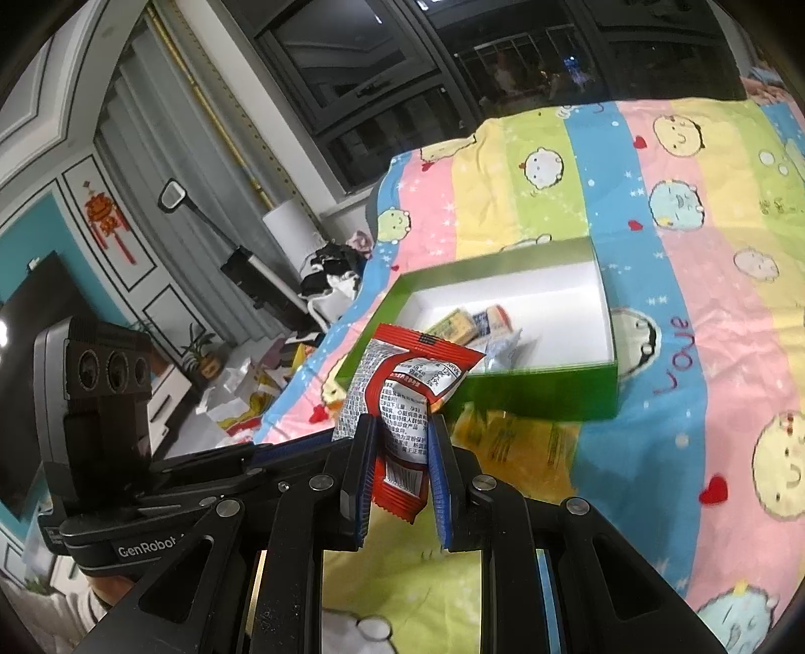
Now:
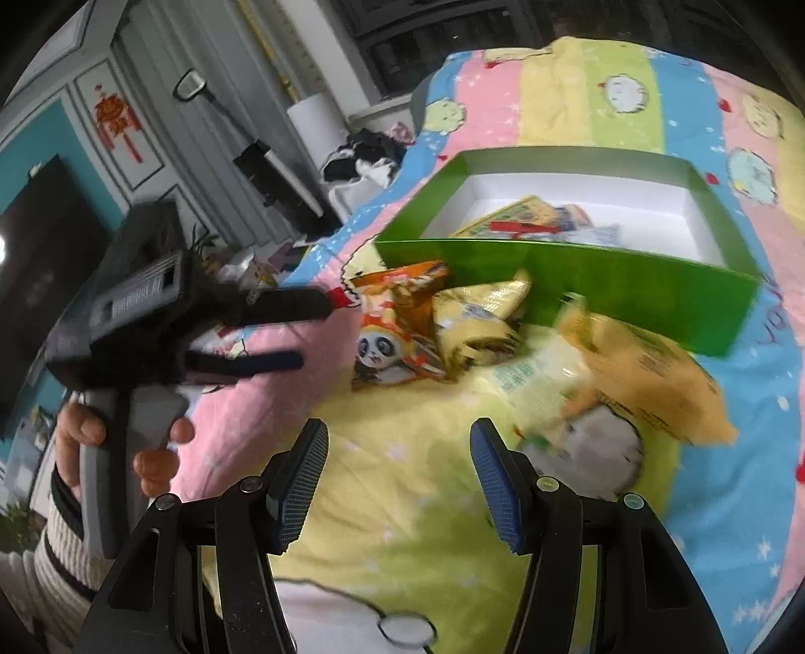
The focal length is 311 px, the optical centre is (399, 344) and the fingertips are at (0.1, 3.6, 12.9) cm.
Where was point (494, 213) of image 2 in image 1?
[432, 326]
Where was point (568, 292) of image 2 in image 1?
[465, 404]
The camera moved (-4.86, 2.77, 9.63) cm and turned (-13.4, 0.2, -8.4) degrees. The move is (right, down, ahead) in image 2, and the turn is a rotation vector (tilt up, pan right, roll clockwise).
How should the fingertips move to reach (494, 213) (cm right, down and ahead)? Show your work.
In image 1: (432, 326)
Lens distortion: too large to triangulate
Depth by eye ~ 26.8 cm
Right of the camera ~ 9.0 cm
Down from the camera ~ -12.5 cm
Offset = (right, down, depth) - fingertips = (9.0, -12.5, 26.8) - (0.1, 3.6, 12.9) = (8.9, -16.1, 13.9) cm
Would closing now pinch that exact spot? no
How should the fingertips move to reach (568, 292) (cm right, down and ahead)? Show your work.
In image 1: (465, 404)
Lens distortion: too large to triangulate
Depth by eye ~ 16.6 cm
Right of the camera ~ 10.2 cm
Down from the camera ~ -3.2 cm
Offset = (right, down, depth) - fingertips = (10.2, -3.2, 16.6) - (0.1, 3.6, 12.9) = (10.1, -6.8, 3.7) cm
Would closing now pinch that exact spot? no
